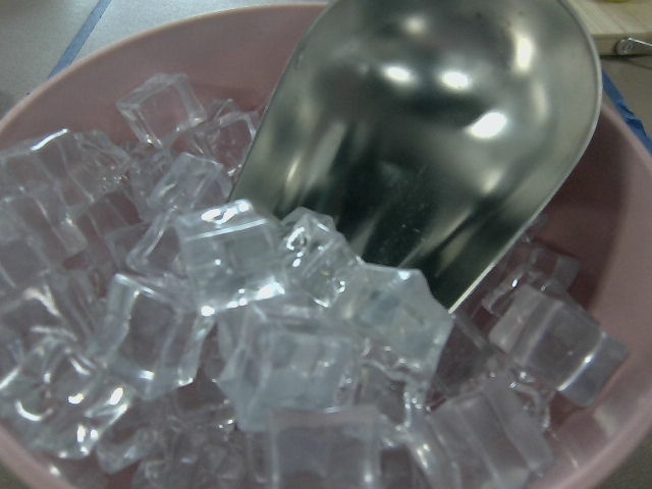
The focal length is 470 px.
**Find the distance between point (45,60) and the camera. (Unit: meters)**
About 0.350 meters from the camera.

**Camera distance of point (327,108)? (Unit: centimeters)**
It's about 15.6 centimeters away.

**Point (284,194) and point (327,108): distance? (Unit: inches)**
That's roughly 1.2 inches.

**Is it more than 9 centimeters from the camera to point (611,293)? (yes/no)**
Yes.

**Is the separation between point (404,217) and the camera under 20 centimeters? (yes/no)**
Yes.

